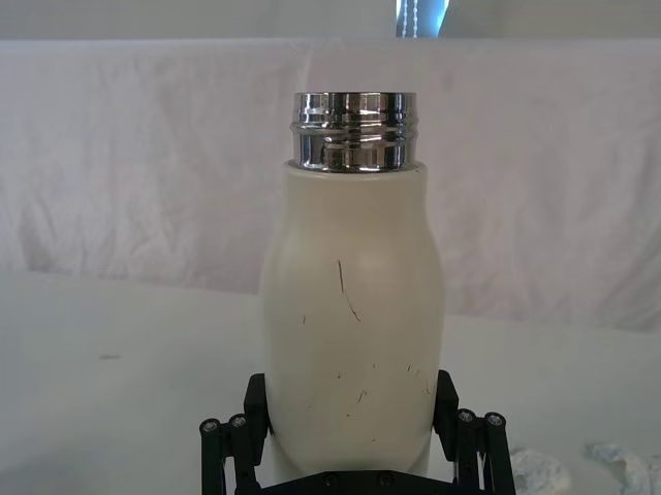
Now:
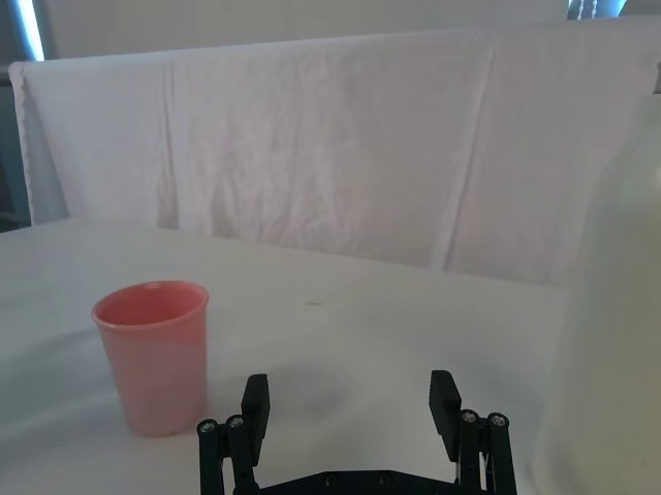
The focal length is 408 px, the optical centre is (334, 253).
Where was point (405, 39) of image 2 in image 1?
[222, 47]
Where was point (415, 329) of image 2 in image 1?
[217, 380]
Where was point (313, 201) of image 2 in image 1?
[140, 224]
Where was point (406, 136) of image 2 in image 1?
[233, 153]
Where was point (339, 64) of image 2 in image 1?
[153, 71]
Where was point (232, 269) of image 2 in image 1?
[21, 315]
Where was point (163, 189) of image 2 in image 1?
out of view
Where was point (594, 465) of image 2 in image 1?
out of view
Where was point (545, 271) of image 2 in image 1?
hidden
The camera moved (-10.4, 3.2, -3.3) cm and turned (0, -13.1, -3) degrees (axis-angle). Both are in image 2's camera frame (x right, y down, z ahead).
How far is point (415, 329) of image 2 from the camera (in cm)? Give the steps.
Same point in image 1: (217, 380)
Lens distortion: small
Corrected for the turn = (217, 380) rotated by (0, 13.1, 3) degrees = (307, 371)
Disparity in x = 307 - 415 = -108 px
Pixels from centre = 307 - 334 = -27 px
Depth = (focal length * move right - pixels from centre * move ahead) / disparity = (408 * (-10.4) - (-27) * (-3.3)) / (-108) = (-4243.2 - 89.1) / (-108) = -4332.3 / (-108) = 40.1 cm
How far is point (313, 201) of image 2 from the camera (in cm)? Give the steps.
Same point in image 1: (140, 224)
Lens distortion: small
Corrected for the turn = (140, 224) rotated by (0, 13.1, 3) degrees = (246, 219)
Disparity in x = 246 - 313 = -67 px
Pixels from centre = 246 - 334 = -88 px
Depth = (focal length * move right - pixels from centre * move ahead) / disparity = (408 * (-10.4) - (-88) * (-3.3)) / (-67) = (-4243.2 - 290.4) / (-67) = -4533.6 / (-67) = 67.7 cm
